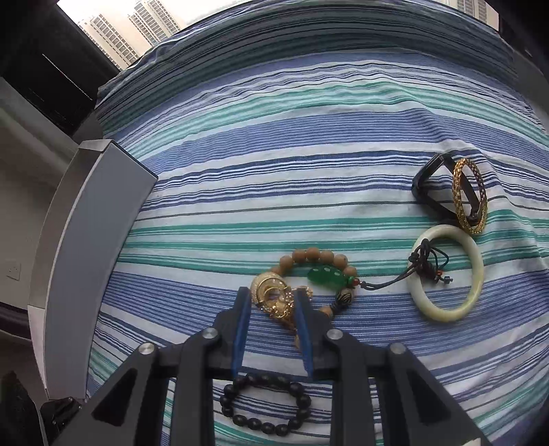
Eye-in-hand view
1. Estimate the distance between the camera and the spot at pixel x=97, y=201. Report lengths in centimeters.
around 19.7 centimeters
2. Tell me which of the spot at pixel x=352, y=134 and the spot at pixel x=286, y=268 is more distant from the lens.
the spot at pixel x=352, y=134
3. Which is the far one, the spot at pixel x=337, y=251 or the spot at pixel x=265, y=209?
the spot at pixel x=265, y=209
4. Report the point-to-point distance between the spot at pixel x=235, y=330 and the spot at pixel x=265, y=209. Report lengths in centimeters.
around 13.4 centimeters
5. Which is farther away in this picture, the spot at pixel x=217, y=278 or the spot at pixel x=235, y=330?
the spot at pixel x=217, y=278
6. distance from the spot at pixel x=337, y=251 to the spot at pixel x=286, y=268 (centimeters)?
around 4.3 centimeters
